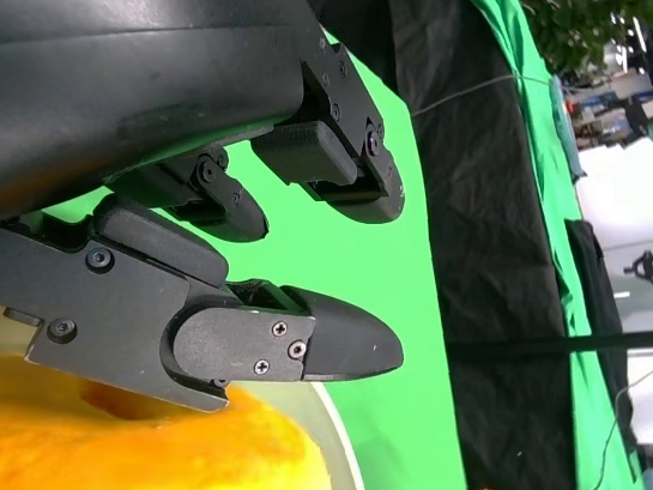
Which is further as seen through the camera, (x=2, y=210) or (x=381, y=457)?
(x=381, y=457)

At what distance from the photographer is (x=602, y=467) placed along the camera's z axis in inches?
28.93

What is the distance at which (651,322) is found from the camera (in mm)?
1323

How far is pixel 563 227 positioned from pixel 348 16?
0.560 metres

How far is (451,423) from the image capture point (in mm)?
471

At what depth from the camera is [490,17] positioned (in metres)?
0.764

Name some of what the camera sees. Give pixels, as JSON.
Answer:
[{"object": "bread", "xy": [103, 466]}]

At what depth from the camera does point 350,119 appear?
12.2 cm

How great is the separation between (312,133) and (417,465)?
364mm

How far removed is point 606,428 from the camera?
2.629ft

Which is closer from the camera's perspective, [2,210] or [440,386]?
[2,210]

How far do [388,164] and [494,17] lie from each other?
75.4cm

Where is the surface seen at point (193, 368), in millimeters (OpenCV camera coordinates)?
(-26, 24, 93)

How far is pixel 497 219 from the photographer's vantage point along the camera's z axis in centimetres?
78.1

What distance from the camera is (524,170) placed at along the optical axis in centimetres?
75.0

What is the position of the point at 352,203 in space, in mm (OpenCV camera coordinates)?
(8, -13, 141)

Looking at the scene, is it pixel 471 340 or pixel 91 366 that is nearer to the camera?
pixel 91 366

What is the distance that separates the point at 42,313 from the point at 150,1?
51 mm
